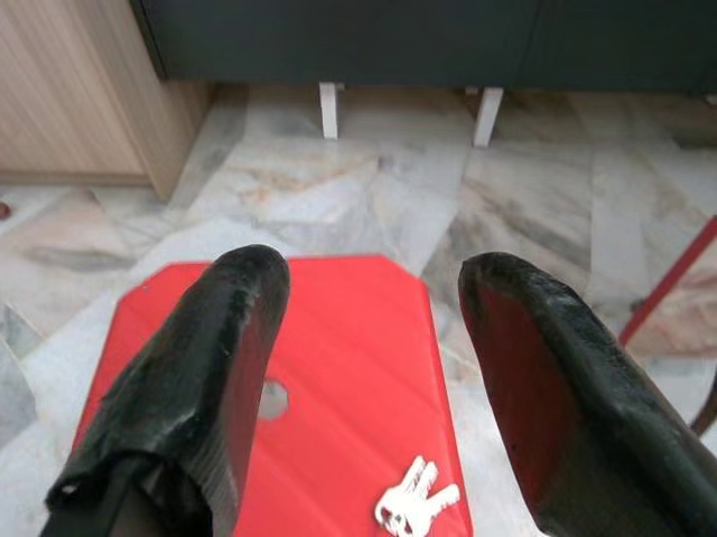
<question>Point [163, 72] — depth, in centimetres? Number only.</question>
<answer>96.2</answer>
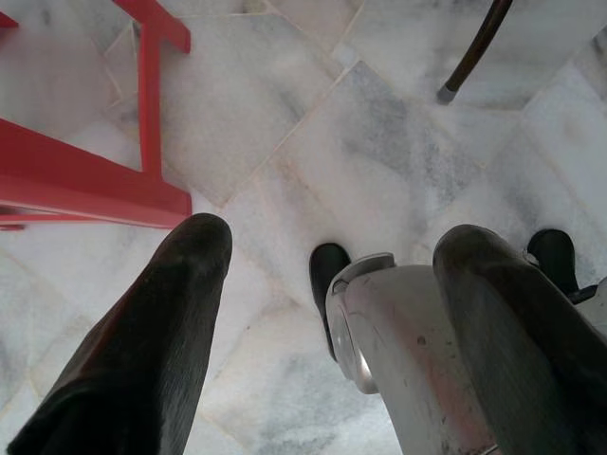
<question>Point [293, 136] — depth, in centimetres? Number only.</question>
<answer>63.0</answer>
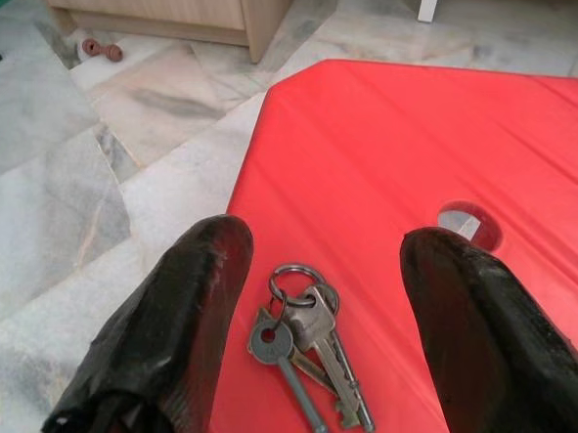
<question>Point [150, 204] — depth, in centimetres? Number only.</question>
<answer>76.2</answer>
